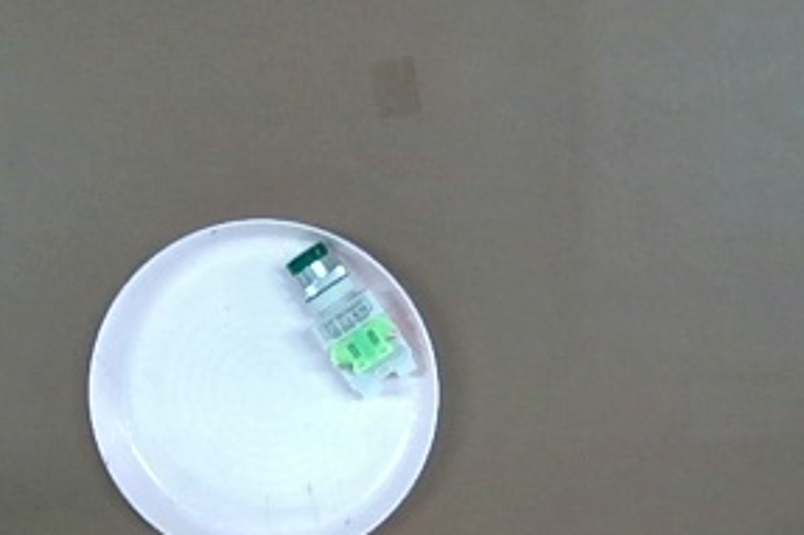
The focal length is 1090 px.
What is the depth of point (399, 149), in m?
0.580
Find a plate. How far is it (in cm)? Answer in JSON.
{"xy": [231, 429], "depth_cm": 59.0}
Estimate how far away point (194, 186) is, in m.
0.581
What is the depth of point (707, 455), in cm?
59.5
